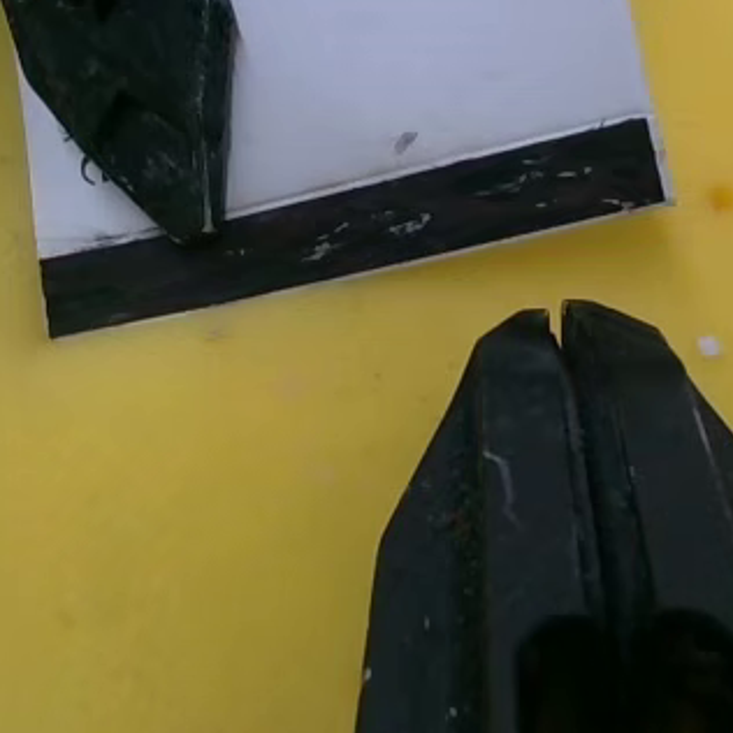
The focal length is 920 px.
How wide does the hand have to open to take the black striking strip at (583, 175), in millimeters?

10

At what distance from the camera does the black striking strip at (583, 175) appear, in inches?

4.5

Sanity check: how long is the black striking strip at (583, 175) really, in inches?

3.1

